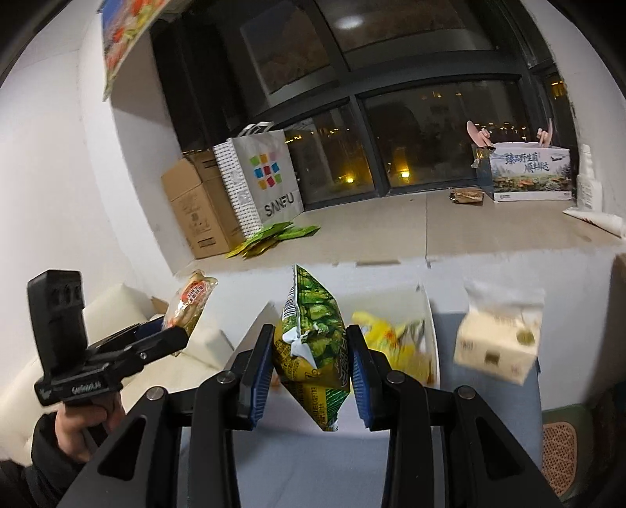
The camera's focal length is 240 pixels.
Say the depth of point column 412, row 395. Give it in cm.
6.6 centimeters
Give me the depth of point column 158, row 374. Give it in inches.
36.3 inches
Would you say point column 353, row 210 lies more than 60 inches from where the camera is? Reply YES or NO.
NO
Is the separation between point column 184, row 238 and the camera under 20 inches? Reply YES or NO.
NO
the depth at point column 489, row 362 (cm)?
25.5 centimeters
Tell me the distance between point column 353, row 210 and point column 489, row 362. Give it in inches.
26.0 inches
